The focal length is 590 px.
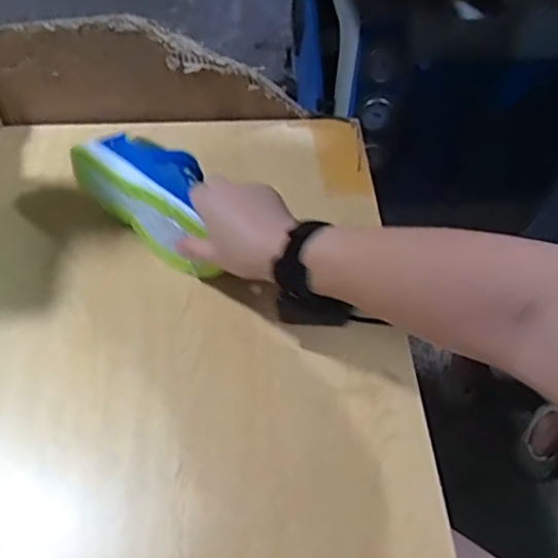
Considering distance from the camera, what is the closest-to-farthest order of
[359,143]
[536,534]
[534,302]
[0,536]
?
[534,302] → [0,536] → [359,143] → [536,534]

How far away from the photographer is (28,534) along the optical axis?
1.533 ft

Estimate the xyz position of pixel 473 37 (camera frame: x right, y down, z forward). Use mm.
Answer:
(367, -457, 1126)

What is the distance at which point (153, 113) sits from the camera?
0.787 m

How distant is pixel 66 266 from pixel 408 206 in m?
1.014

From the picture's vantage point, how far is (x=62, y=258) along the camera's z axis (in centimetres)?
64.3

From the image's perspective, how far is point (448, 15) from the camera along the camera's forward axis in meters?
1.116

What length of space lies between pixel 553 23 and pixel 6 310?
105.9 centimetres

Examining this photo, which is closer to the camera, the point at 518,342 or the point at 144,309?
the point at 518,342

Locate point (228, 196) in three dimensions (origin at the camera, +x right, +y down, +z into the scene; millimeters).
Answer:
(-49, -79, 567)

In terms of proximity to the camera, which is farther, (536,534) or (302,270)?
(536,534)

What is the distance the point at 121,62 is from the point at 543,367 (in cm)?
60.1

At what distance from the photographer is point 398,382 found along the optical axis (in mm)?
561

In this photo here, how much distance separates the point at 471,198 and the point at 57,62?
1013 millimetres

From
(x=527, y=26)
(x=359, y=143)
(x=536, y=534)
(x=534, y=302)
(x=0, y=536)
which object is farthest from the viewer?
(x=536, y=534)

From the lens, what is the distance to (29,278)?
0.629m

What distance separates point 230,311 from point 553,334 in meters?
0.320

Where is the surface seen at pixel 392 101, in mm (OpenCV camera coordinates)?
(222, -347, 1162)

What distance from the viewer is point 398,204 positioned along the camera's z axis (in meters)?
1.482

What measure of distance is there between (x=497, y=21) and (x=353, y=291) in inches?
36.23

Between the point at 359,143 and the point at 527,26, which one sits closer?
the point at 359,143

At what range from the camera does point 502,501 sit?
1303mm

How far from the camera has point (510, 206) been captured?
143.5 cm
